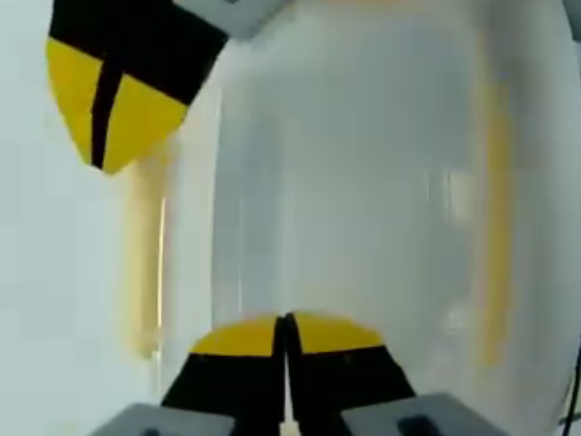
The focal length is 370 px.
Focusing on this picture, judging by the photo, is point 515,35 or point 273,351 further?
point 515,35

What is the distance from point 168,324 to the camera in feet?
0.697

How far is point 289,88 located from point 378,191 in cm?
8.0

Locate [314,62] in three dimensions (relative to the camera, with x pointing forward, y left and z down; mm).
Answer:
(208, -15, -93)

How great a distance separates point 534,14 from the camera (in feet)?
0.650

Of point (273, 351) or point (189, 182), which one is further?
point (189, 182)

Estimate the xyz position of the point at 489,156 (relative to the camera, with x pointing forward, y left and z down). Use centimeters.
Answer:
(20.2, -12.2, -3.2)

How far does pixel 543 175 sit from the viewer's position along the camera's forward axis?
0.199 metres

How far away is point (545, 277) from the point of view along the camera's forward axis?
19.9 centimetres

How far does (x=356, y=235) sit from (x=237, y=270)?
70mm

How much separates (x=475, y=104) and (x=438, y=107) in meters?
0.026

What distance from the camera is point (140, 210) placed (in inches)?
8.42

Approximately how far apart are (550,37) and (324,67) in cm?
17.6

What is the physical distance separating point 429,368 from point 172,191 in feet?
0.622

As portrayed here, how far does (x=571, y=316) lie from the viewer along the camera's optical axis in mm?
198

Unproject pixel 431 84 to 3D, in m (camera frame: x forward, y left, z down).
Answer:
(0.204, -0.087, -0.078)

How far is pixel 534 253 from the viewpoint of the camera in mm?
200

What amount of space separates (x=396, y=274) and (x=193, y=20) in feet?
0.564

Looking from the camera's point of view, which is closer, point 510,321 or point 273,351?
point 273,351

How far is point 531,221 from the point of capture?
0.656ft

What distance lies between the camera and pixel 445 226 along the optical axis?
0.203m
